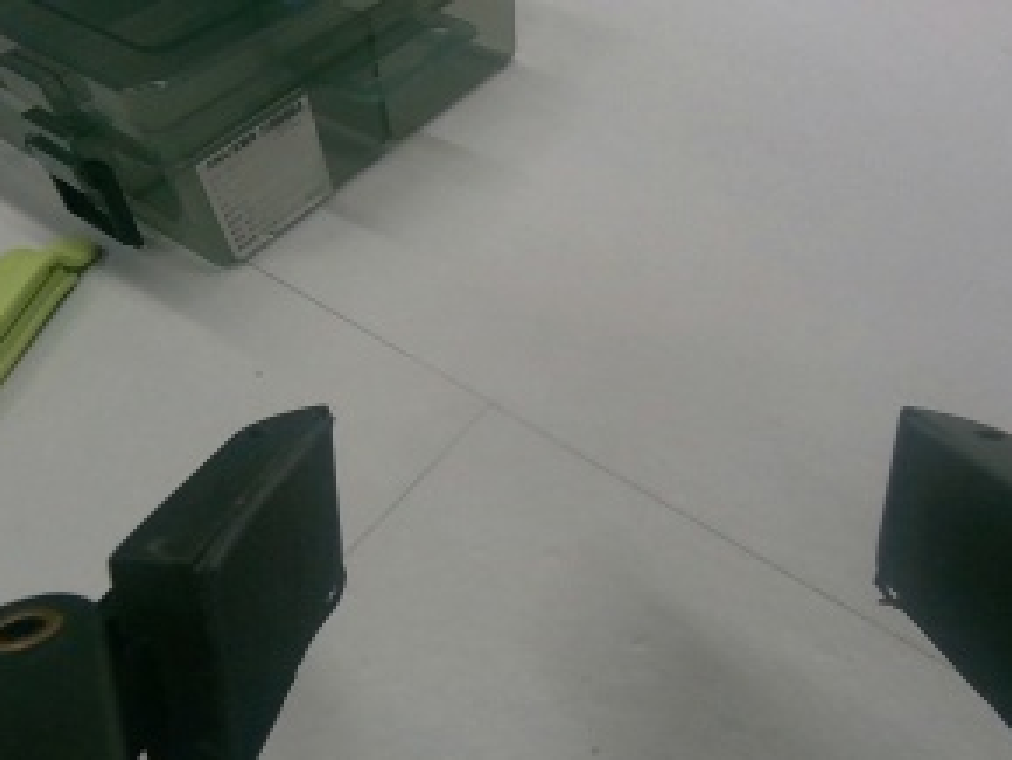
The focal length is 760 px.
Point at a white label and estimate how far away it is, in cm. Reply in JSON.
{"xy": [264, 176], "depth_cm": 18.8}
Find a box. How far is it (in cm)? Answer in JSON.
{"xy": [197, 110], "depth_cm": 16.7}
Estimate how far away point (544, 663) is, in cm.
13.5
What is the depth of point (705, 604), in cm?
14.1
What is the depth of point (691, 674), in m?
0.133
